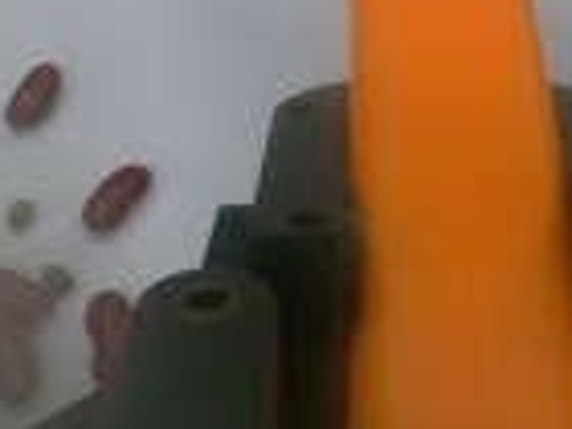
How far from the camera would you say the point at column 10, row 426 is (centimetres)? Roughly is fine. 15 centimetres
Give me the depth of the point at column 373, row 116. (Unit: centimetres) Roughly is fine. 9 centimetres
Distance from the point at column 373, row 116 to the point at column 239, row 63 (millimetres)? 103 millimetres
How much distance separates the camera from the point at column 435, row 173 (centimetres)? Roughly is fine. 8 centimetres
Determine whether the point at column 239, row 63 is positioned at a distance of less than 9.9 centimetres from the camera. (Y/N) N
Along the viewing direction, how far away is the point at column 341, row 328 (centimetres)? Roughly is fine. 8 centimetres
